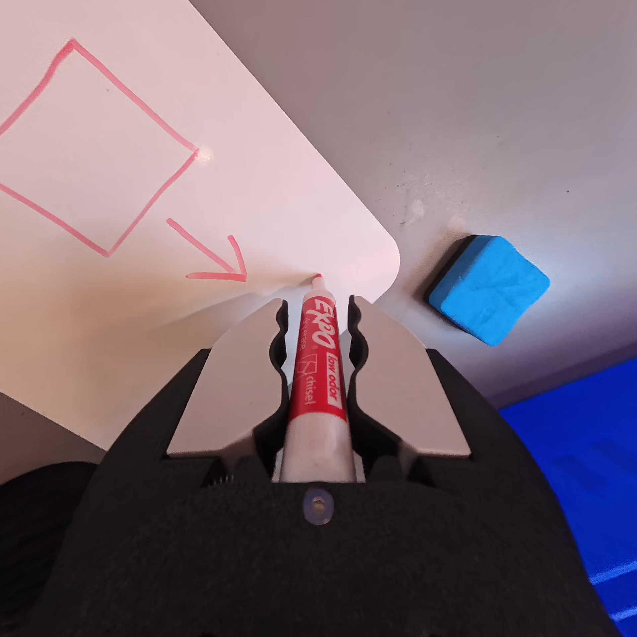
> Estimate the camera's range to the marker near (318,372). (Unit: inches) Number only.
3.3
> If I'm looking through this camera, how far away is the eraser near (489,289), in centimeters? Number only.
15.2
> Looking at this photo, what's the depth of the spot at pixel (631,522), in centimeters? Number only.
11.7
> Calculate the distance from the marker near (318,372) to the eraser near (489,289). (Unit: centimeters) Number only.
12.4
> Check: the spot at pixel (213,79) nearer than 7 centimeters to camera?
nope
